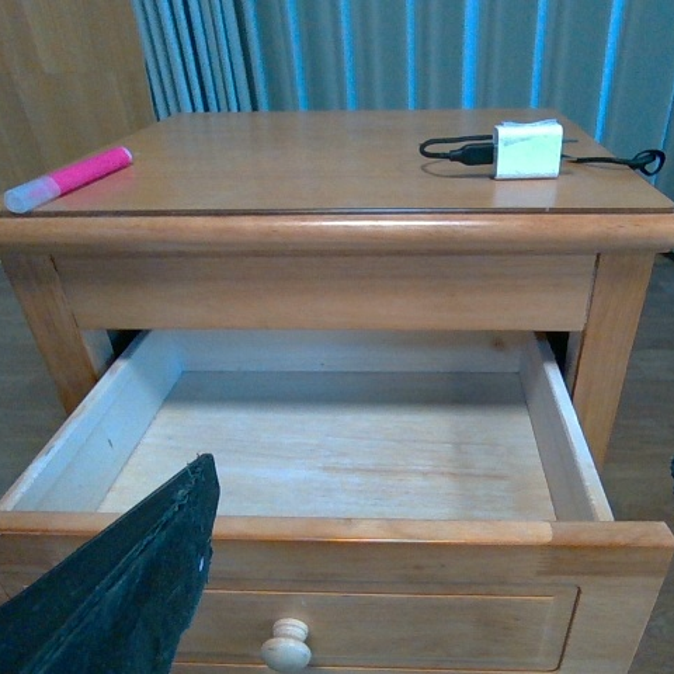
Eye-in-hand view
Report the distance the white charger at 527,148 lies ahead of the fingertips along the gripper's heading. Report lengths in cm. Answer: 34.8
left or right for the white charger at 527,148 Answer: right
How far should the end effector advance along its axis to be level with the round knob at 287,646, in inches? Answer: 3.4
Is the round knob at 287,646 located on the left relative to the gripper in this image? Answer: Yes
